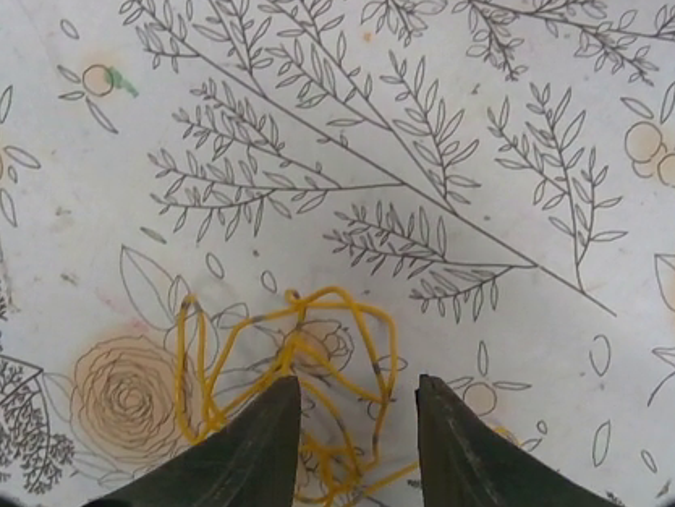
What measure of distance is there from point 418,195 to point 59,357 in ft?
0.369

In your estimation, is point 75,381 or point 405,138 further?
point 75,381

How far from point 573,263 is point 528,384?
0.034 meters

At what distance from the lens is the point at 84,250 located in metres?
0.180

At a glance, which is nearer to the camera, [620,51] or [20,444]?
[620,51]

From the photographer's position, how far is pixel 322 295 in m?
0.171

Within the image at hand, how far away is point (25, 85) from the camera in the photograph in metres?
0.177

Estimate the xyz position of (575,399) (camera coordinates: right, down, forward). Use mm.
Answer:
(63, 39, 164)

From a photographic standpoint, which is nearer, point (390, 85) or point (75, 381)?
point (390, 85)

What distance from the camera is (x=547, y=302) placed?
162 mm

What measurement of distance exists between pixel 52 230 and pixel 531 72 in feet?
0.440

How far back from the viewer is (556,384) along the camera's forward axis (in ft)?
0.539

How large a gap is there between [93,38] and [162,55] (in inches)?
0.76

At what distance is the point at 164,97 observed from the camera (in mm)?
172

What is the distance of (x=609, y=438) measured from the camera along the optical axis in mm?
163

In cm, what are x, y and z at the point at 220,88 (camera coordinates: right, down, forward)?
(-3.0, -4.2, 17.0)

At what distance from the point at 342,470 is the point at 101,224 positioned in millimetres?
96

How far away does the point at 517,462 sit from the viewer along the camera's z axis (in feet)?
0.292

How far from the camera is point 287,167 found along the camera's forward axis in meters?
0.169

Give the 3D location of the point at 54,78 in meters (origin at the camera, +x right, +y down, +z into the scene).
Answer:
(-0.075, -0.046, 0.176)

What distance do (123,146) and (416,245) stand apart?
82 millimetres
